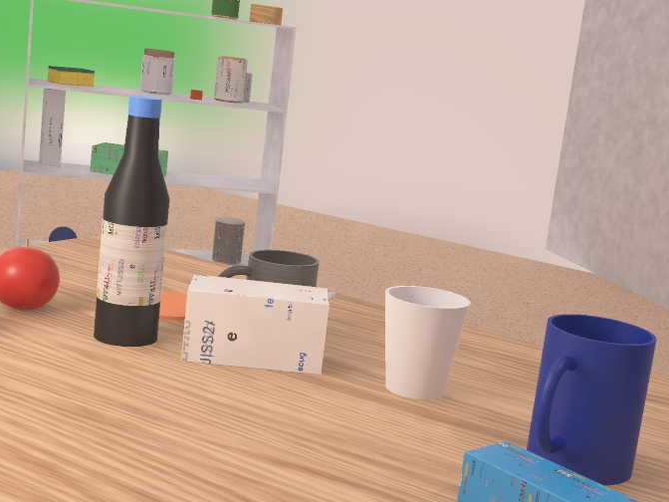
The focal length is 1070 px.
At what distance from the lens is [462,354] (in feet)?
3.668

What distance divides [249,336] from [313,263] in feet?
0.530

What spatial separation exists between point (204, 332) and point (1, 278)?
227 mm

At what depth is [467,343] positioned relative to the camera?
1.163 metres

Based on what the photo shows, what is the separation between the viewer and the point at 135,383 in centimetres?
91.4

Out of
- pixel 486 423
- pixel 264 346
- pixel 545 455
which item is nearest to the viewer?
pixel 545 455

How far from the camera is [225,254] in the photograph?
2.710m

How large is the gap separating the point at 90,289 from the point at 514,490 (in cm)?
63.8

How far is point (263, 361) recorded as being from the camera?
3.245 feet

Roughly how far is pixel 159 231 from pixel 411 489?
1.233 ft

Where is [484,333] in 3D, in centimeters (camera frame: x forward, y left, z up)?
(121.3, -17.0, -9.4)

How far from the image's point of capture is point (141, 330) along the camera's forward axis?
3.327 feet

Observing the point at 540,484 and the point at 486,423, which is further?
the point at 486,423

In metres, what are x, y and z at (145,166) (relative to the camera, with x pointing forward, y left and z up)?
(0.990, 0.173, 0.077)

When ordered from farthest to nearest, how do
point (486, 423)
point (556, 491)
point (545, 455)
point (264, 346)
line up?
1. point (264, 346)
2. point (486, 423)
3. point (545, 455)
4. point (556, 491)

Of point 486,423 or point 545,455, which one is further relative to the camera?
point 486,423

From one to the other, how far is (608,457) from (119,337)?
46.3 cm

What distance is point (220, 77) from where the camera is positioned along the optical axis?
266.2cm

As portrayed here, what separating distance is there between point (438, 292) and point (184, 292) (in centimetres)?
35.8

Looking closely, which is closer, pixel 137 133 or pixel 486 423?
pixel 486 423

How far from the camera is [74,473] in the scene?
0.726 m

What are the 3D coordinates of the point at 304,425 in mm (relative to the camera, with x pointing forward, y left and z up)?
(862, 24, -140)

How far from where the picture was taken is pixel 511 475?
71.0 cm
